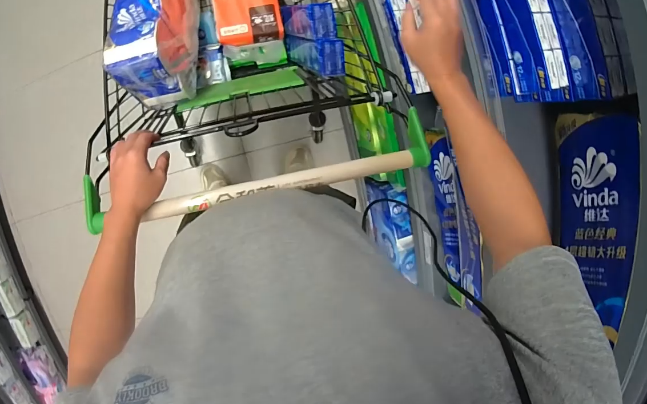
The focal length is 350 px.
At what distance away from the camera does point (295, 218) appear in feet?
1.204

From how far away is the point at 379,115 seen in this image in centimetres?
109.4

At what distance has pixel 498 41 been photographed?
0.465 m

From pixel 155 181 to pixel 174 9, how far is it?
0.395 meters

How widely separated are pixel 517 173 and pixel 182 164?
128.9 cm

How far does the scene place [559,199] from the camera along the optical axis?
24.23 inches

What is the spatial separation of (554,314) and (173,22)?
740mm

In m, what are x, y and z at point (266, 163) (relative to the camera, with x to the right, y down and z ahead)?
(-0.233, -0.156, 1.427)

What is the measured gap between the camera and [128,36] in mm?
496

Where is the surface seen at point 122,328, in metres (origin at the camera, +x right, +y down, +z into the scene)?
(-0.228, 0.150, 0.343)

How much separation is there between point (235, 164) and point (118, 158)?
998mm

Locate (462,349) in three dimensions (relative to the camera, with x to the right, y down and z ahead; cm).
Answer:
(9.4, 9.6, 20.5)

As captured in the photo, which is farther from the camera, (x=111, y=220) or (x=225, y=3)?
(x=225, y=3)

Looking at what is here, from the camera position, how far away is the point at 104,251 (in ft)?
1.239

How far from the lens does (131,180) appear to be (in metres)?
0.424

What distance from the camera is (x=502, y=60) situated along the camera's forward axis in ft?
1.554

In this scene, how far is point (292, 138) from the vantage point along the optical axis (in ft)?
4.675

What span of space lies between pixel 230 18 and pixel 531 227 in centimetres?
79.0

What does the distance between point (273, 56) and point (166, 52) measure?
15.40 inches
